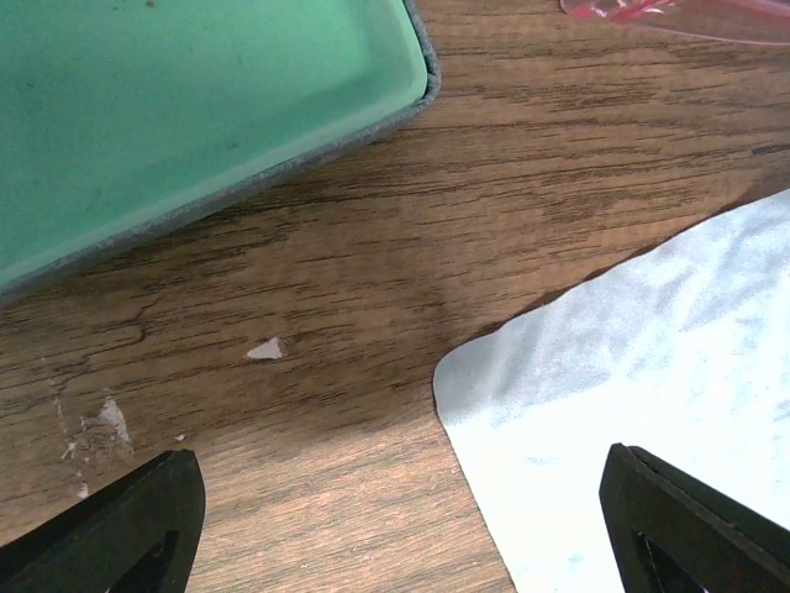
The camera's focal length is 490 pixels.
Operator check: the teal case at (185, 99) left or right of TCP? Left
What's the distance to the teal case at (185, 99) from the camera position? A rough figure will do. About 102 mm
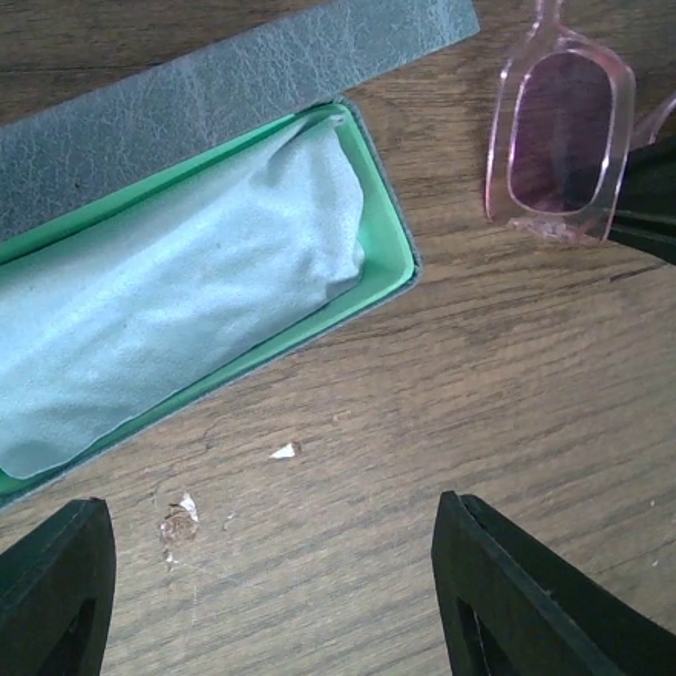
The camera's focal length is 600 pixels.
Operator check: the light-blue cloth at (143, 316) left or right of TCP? Left
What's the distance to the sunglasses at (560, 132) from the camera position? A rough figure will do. About 233 mm
